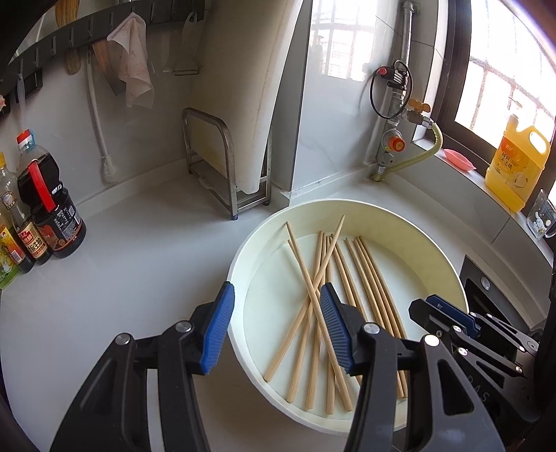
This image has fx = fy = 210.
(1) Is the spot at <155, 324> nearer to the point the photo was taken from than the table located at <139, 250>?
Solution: Yes.
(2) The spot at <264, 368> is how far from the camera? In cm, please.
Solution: 18.5
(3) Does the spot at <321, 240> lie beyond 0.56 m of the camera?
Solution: No.
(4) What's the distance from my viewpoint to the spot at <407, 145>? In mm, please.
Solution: 428
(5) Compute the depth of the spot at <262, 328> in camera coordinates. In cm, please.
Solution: 21.7
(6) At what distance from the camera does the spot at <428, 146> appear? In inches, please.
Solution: 16.4
